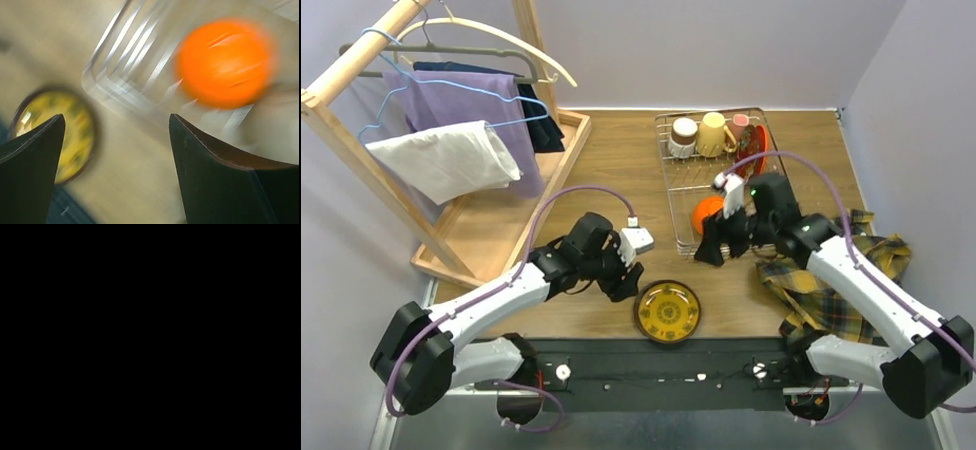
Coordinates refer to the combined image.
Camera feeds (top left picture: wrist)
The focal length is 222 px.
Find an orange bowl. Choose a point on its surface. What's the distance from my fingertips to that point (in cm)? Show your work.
Where the fingertips would meet: pixel (116, 119), depth ≈ 14.9 cm
Orange bowl: pixel (225, 63), depth ≈ 23.9 cm
Ahead = object depth - fingertip depth = 23.9 - 14.9 = 9.0 cm
Right of the fingertips ≈ 11.5 cm
Down from the fingertips ≈ -4.8 cm
Total distance = √(ahead² + right² + down²) = √(9.0² + 11.5² + (-4.8)²) = 15.4 cm
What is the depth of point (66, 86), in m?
0.371
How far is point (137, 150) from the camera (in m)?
0.337
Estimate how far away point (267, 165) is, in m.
0.063
